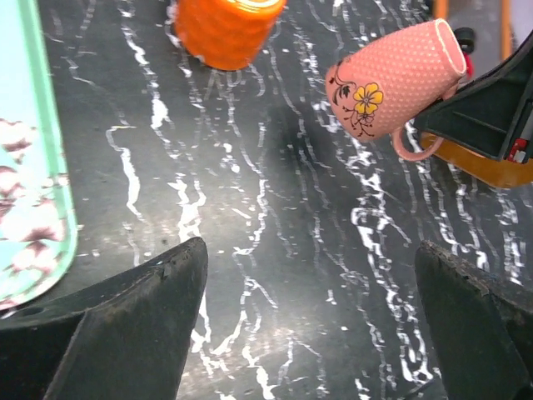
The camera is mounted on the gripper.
### Cutting the print down the middle and keeping only the right piece, would you still have most of the green tray near (x=22, y=210)?
No.

### Which side of the image centre is crowded by the green tray near (x=22, y=210), left or right?
Left.

### If the pink mug near (x=387, y=81) were pushed to the right in the image, would it end up nearer the photo's centre?
No.

